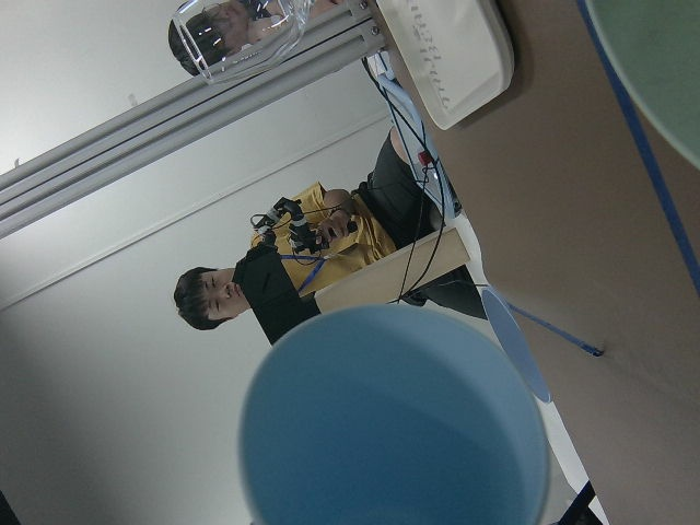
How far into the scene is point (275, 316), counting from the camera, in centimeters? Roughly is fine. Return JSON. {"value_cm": 125}
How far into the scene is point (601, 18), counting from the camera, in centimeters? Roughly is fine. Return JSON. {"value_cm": 15}
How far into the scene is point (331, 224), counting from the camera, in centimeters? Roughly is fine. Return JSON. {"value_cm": 144}
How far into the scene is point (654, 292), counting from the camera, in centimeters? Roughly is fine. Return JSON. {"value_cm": 31}
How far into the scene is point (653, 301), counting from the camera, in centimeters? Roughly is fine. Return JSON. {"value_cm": 32}
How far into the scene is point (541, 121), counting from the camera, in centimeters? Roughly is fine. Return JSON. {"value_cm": 34}
